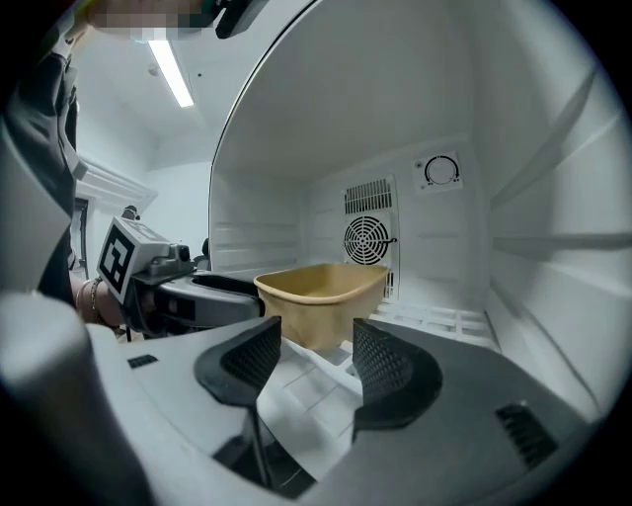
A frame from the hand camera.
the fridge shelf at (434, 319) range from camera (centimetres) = 13.6
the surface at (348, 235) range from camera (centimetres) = 26.3
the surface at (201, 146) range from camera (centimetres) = 205.8
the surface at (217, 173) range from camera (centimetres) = 23.3
